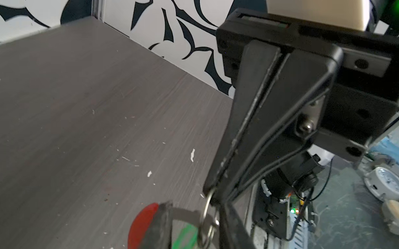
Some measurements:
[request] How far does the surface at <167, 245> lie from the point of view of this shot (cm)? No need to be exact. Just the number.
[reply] 8
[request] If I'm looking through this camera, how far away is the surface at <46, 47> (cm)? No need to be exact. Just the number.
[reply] 58
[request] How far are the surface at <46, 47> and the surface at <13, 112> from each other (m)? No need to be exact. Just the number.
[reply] 0.24
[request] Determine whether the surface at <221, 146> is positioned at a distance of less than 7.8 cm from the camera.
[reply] no
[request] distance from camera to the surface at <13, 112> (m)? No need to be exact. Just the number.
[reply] 0.43
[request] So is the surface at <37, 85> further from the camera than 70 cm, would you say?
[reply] no
